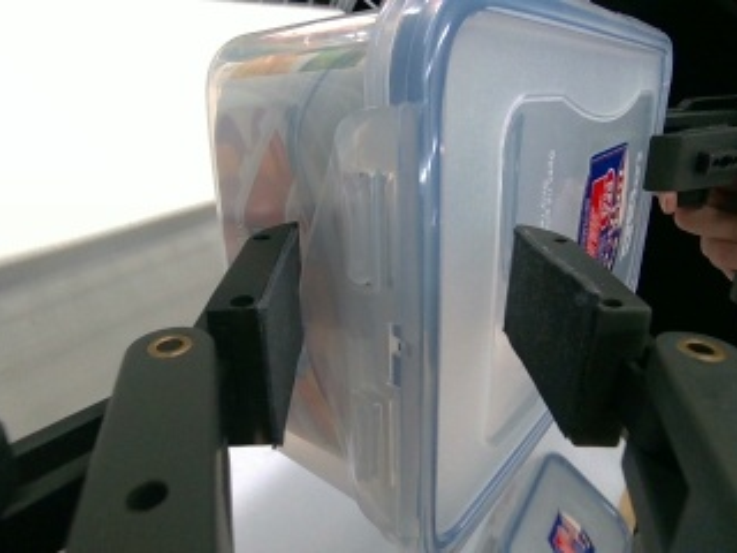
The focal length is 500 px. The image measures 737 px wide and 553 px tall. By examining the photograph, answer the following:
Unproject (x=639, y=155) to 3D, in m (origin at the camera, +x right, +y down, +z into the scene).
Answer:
(0.122, -0.055, 0.223)

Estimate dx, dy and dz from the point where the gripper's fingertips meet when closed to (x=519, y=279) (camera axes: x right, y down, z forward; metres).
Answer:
(0.030, 0.005, 0.009)

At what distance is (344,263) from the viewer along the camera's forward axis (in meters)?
0.120

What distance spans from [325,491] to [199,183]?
300 mm

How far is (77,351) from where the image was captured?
1.064ft

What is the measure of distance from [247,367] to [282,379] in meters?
0.010

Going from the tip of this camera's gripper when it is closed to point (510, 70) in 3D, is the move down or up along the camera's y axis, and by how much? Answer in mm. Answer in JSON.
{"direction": "up", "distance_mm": 47}

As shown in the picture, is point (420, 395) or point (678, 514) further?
point (420, 395)

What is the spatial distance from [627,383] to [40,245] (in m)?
0.396

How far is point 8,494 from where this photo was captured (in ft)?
0.206

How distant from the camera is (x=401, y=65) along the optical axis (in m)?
0.095

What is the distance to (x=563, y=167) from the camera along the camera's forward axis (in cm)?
17.5

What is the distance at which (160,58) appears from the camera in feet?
1.890

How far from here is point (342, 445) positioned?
0.488 ft

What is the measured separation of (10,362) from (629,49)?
0.365m

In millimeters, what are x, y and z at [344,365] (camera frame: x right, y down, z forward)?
(-6, 24, 133)

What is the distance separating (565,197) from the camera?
181mm

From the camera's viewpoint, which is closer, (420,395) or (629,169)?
(420,395)

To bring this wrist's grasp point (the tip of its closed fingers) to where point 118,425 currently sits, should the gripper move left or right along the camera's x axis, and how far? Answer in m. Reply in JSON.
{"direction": "left", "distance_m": 0.037}

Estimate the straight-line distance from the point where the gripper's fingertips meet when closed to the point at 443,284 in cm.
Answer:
1.4

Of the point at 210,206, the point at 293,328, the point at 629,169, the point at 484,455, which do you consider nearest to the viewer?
the point at 293,328

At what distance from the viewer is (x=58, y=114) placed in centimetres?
44.9

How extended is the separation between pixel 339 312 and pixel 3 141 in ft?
1.362

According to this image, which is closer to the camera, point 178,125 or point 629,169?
point 629,169

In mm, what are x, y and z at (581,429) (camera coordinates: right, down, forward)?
(38, 28, 89)

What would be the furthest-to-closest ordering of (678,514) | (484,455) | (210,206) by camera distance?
(210,206) > (484,455) > (678,514)

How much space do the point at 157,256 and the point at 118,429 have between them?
0.367m
